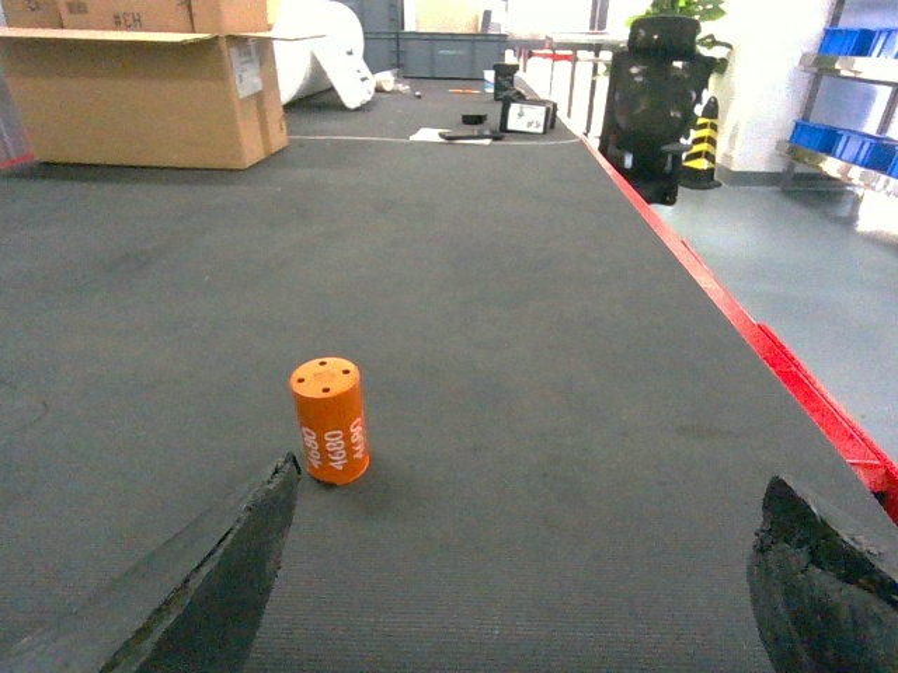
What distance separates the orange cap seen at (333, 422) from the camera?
The distance between the lens and the orange cap seen at (333, 422) is 14.2 in.
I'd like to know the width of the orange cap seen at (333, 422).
The physical width of the orange cap seen at (333, 422) comes out to 1.6 in.
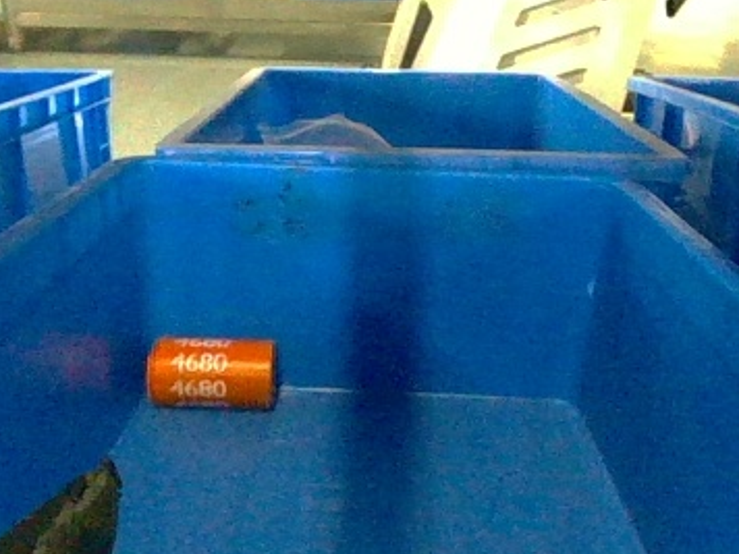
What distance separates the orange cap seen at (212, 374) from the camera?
The distance between the lens and the orange cap seen at (212, 374) is 20.5 in.
